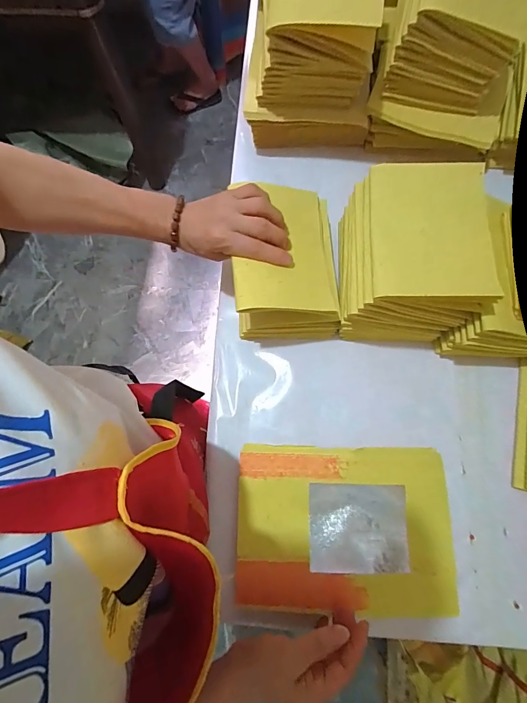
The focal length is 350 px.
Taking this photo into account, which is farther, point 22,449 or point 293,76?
point 293,76

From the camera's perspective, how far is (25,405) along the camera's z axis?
0.540ft

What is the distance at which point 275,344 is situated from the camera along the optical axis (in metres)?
0.452

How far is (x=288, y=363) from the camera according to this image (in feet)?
1.471

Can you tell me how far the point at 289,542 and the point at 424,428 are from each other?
203mm

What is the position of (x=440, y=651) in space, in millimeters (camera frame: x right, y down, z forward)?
(401, 678, 802)

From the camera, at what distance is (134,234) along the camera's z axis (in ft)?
1.243

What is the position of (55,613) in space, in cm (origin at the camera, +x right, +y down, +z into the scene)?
(-8.7, 10.9, 14.8)

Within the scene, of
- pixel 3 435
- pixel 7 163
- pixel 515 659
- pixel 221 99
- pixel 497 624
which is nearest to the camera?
pixel 3 435

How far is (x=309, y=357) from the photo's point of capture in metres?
0.449

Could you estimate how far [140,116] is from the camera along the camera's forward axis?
65.82 inches

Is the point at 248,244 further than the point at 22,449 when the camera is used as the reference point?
Yes

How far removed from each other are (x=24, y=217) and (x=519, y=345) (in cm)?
51.2

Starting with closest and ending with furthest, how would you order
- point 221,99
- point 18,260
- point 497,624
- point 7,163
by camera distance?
1. point 7,163
2. point 497,624
3. point 18,260
4. point 221,99

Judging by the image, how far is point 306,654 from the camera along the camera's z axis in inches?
11.97

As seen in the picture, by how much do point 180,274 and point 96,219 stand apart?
3.786 feet

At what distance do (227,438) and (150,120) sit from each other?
5.898 feet

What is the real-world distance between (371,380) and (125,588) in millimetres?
339

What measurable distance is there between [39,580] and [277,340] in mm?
343

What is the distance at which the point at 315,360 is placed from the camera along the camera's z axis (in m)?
0.448

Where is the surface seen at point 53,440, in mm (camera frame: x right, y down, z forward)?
(-97, 41, 165)

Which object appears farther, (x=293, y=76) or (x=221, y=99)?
(x=221, y=99)

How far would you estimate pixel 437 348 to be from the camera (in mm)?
436
